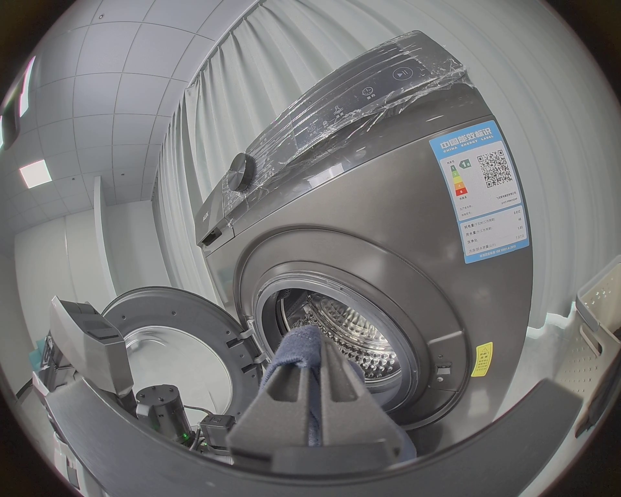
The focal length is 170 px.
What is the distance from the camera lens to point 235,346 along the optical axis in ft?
1.10

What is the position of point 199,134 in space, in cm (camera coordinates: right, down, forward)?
(-97.1, -98.5, 110.2)

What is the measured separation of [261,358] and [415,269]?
0.41 m

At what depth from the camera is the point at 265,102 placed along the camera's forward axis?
0.78 meters

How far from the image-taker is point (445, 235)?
0.399 feet

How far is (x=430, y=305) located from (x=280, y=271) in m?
0.21

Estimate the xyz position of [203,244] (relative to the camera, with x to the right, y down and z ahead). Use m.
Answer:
(-0.288, -0.010, 0.401)

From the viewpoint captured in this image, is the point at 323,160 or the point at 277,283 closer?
the point at 323,160

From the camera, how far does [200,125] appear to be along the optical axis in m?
1.07

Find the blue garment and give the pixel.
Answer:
[300,343]

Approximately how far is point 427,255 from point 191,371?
0.50 metres

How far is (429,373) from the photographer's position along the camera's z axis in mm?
156

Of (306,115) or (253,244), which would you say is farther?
(253,244)

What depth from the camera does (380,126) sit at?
12.5 centimetres

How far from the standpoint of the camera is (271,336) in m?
0.36

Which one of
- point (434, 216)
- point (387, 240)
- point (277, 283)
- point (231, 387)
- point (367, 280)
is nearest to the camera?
point (434, 216)

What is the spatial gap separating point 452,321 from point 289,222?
0.720 ft

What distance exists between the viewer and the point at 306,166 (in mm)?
177
